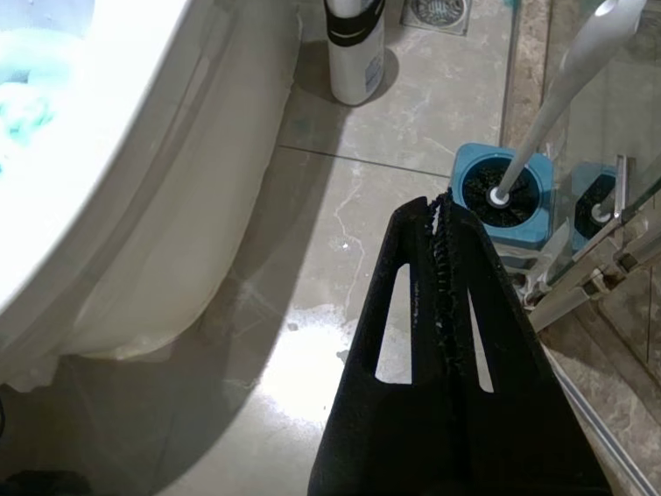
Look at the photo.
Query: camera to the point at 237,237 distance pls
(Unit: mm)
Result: 671 millimeters
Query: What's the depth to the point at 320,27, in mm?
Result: 784 millimeters
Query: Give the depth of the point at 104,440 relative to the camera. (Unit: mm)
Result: 626 millimeters
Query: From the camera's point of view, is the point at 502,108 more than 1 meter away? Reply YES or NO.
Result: NO
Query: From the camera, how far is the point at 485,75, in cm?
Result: 77.0 centimeters
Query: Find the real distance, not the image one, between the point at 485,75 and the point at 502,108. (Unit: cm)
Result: 5.4 centimeters
